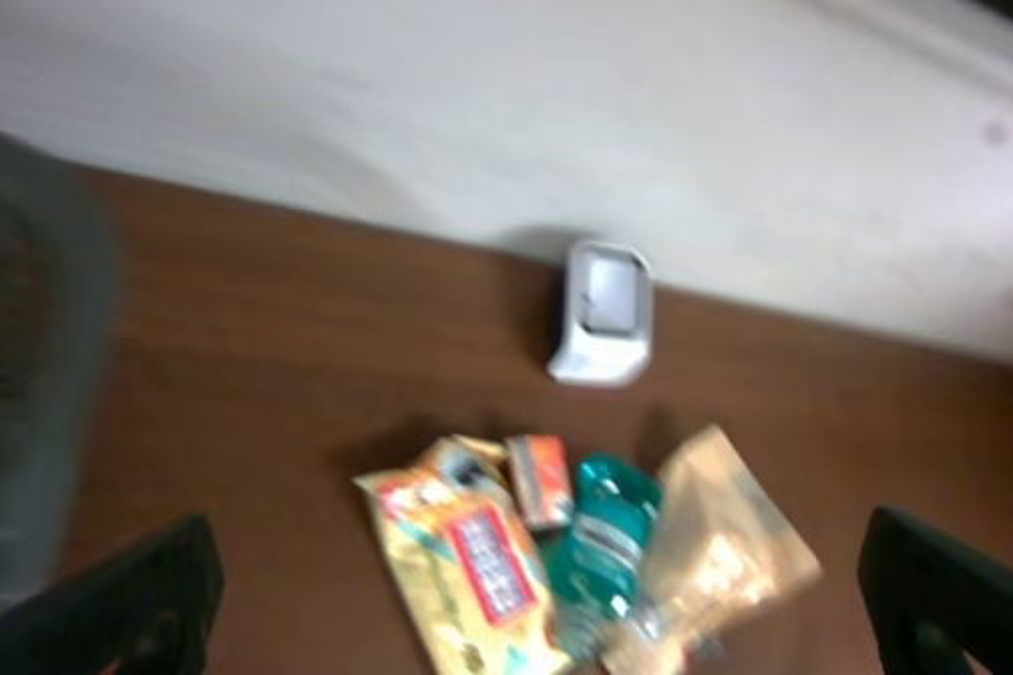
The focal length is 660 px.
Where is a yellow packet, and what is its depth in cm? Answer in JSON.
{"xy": [459, 553], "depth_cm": 51.6}
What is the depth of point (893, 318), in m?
0.916
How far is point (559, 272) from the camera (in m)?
0.725
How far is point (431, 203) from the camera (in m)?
0.630
